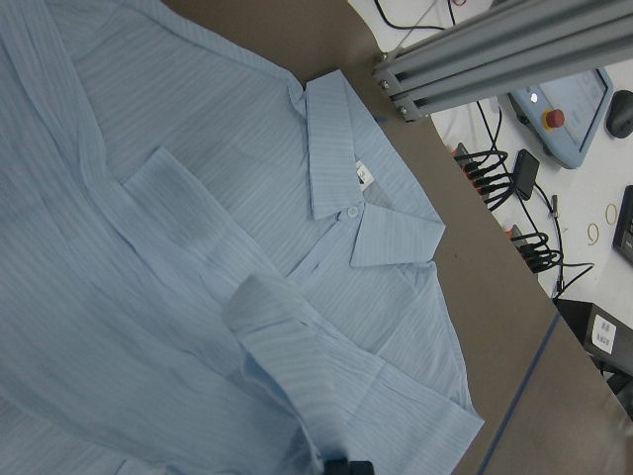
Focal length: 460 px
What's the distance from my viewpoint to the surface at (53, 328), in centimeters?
29.6 centimeters
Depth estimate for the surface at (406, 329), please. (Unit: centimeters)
47.3 centimeters
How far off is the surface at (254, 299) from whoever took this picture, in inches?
9.1 inches
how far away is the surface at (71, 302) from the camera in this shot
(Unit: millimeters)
302 millimeters
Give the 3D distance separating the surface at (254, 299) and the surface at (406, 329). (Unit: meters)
0.278 meters
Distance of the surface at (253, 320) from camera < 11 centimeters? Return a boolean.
false
